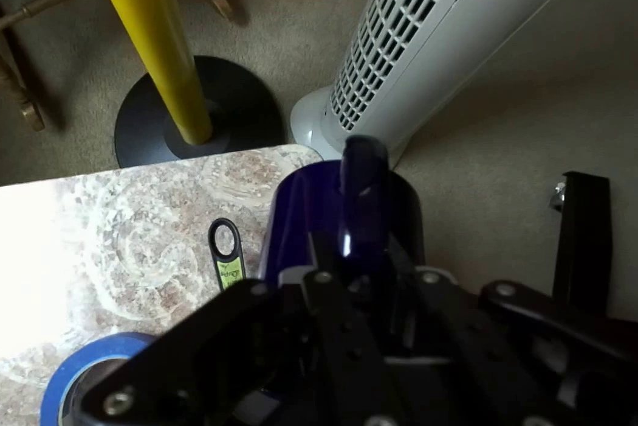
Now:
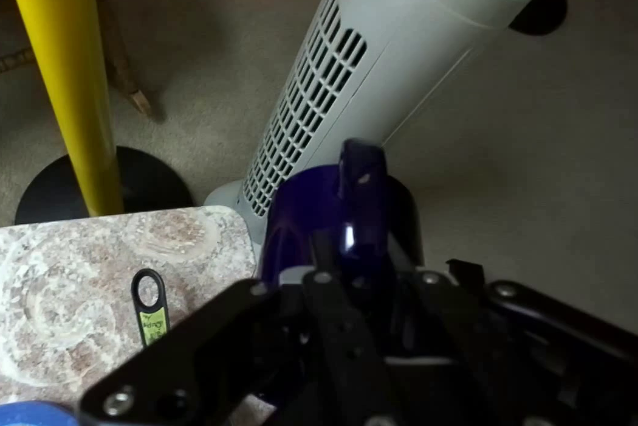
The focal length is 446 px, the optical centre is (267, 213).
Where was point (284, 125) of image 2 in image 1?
[373, 33]
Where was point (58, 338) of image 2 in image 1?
[148, 277]
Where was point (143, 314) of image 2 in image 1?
[219, 263]
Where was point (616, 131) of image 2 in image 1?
out of view
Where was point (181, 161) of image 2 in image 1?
[266, 68]
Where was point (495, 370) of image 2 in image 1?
on the gripper
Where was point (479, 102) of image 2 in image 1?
out of view
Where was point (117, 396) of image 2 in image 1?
on the gripper
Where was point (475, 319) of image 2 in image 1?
on the gripper
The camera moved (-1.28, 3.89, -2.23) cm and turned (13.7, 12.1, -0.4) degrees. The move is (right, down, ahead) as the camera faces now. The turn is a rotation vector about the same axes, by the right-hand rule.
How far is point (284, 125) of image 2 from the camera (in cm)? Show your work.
Same point in image 1: (373, 33)
Lens distortion: small
Without the rotation = (373, 33) rotated by (-13.7, -12.1, 0.4) degrees = (274, 152)
Disparity in y = 152 − 125 = 27 px
Pixels from centre = 152 − 213 = -61 px
Depth = (focal length × move down − pixels from centre × move ahead) ÷ disparity = (446 × 3.89 − (-61) × (-2.23)) ÷ 27 = (1734.94 − 136.03) ÷ 27 = 1598.91 ÷ 27 = 59.2 cm
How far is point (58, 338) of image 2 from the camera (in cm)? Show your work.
Same point in image 1: (148, 277)
Lens distortion: small
Without the rotation = (148, 277) rotated by (-13.7, -12.1, 0.4) degrees = (25, 402)
Disparity in y = 402 − 338 = 64 px
Pixels from centre = 402 − 213 = 189 px
Depth = (focal length × move down − pixels from centre × move ahead) ÷ disparity = (446 × 3.89 − 189 × (-2.23)) ÷ 64 = (1734.94 − (-421.47)) ÷ 64 = 2156.41 ÷ 64 = 33.7 cm
